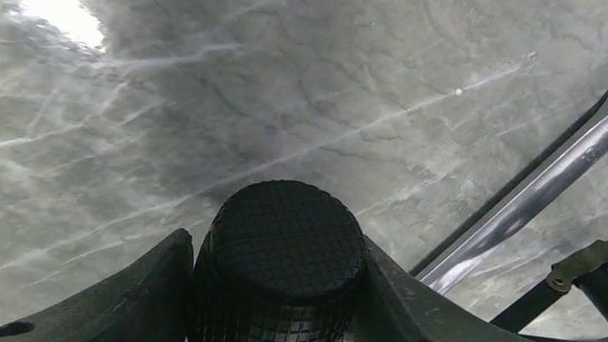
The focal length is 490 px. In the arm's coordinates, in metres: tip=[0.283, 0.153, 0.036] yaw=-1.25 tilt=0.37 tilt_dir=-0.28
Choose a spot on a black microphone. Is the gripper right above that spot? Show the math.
Black microphone: at (277, 276)
Spot straight below the gripper: (274, 241)
Offset right in the picture ~ -0.006 m
Offset up in the picture ~ 0.024 m, after correcting for the viewing angle (in raw pixels, the point is below the landing spot)
Picture right, in the arm's axes = (cos(yaw), sin(yaw)) = (cos(-1.25), sin(-1.25)) = (0.315, -0.949)
Picture up, in the arm's axes = (-sin(yaw), cos(yaw)) = (0.949, 0.315)
Move = offset right * picture right + offset up * picture up = -0.006 * (0.315, -0.949) + 0.024 * (0.949, 0.315) = (0.021, 0.013) m
Target = tip + move = (0.283, 0.153) + (0.021, 0.013) = (0.304, 0.166) m
Distance to move = sqrt(0.021**2 + 0.013**2) = 0.025 m
Lined up (within 0.02 m)? 0.025 >= 0.02, so no
